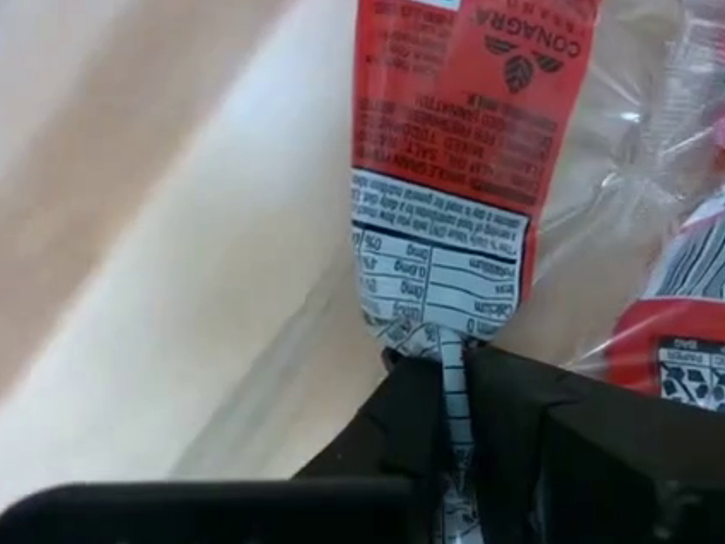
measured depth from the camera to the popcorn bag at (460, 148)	11 cm
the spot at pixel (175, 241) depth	15 cm
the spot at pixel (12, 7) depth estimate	14 cm
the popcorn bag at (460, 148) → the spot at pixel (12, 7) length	12 cm
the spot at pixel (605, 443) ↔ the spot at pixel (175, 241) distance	13 cm
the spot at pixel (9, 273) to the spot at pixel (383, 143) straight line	11 cm
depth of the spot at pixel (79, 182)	15 cm
